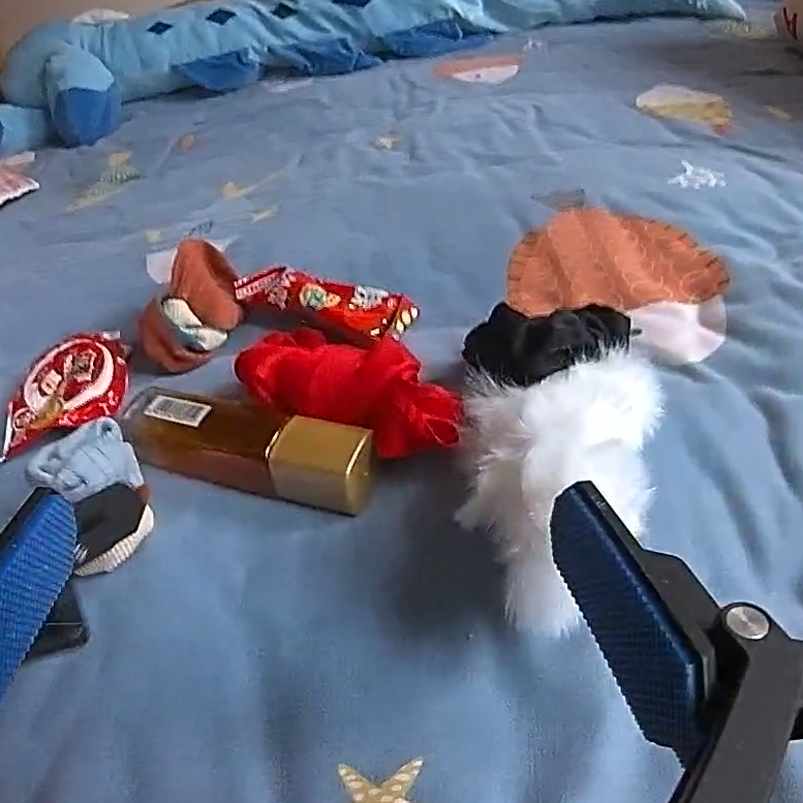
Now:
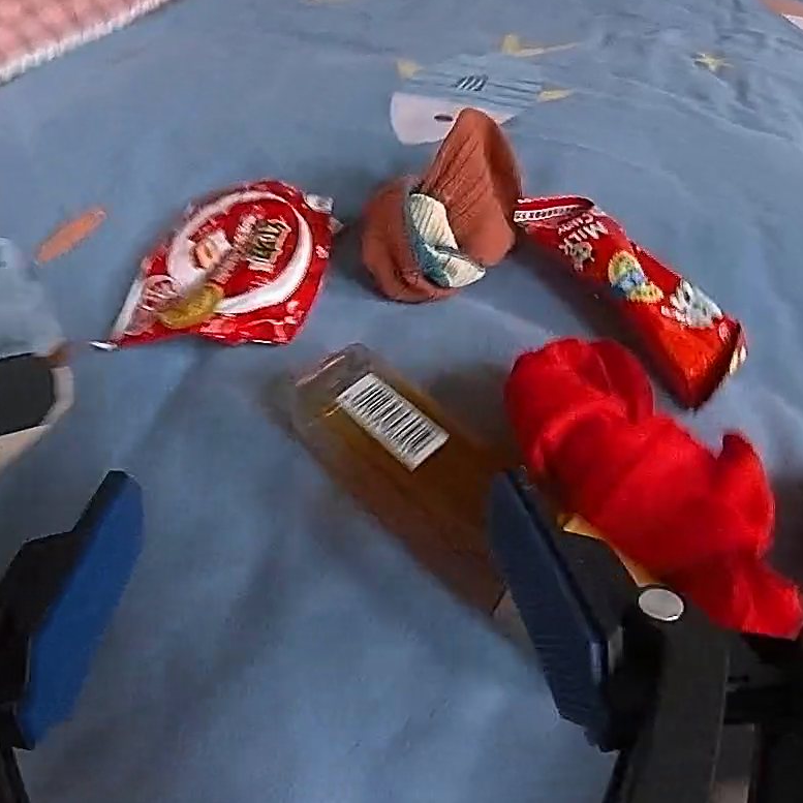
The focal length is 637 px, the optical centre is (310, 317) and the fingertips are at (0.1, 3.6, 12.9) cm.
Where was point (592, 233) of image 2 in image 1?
[286, 283]
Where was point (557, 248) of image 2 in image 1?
[267, 302]
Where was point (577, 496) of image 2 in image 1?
[292, 403]
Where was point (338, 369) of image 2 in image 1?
[142, 400]
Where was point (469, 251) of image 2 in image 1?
[211, 324]
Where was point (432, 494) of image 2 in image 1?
[216, 437]
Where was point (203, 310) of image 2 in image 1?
[55, 413]
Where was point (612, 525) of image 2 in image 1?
[316, 408]
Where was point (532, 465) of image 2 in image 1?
[262, 398]
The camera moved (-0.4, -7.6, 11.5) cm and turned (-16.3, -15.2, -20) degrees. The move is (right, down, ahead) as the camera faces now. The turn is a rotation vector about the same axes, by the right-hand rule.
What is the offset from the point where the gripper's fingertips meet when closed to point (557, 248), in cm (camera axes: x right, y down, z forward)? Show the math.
In image 1: (267, 302)
Lens distortion: small
Without the rotation = (267, 302) rotated by (16.3, 15.2, 20) degrees = (479, 131)
Parallax in y = 131 - 248 = -117 px
Pixels from centre = 131 - 317 = -186 px
Depth = (focal length × move down - pixels from centre × move ahead) / parallax = (637 × (-7.6) - (-186) × 11.5) / (-117) = (-4841.2 - (-2139)) / (-117) = -2702.2 / (-117) = 23.1 cm
Right of the camera ≈ 9.5 cm
Down from the camera ≈ -2.7 cm
From the fingertips = (right, down, depth) - fingertips = (9.5, -2.7, 23.1) - (0.1, 3.6, 12.9) = (9.4, -6.3, 10.2) cm
Would closing now pinch that exact spot? no
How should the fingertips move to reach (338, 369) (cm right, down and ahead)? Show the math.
In image 1: (142, 400)
Lens distortion: small
Without the rotation = (142, 400) rotated by (16.3, 15.2, 20) degrees = (325, 188)
Parallax in y = 188 - 369 = -181 px
Pixels from centre = 188 - 317 = -129 px
Depth = (focal length × move down - pixels from centre × move ahead) / parallax = (637 × (-7.6) - (-129) × 11.5) / (-181) = (-4841.2 - (-1483.5)) / (-181) = -3357.7 / (-181) = 18.6 cm
Right of the camera = (x - centre x) × depth / focal length = (338 - 310) × 18.6 / 637 = 0.8 cm
Down from the camera = (y - centre y) × depth / focal length = (369 - 317) × 18.6 / 637 = 1.5 cm
From the fingertips = (right, down, depth) - fingertips = (0.8, 1.5, 18.6) - (0.1, 3.6, 12.9) = (0.7, -2.1, 5.7) cm
Would closing now pinch that exact spot? no
